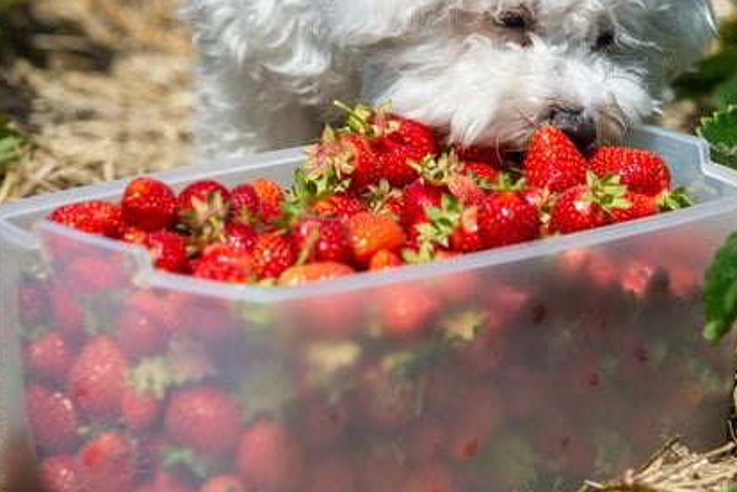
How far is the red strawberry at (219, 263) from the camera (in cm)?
225.8
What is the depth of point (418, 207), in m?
2.480
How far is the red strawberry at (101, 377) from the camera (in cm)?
223.6
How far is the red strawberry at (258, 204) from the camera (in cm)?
248.2
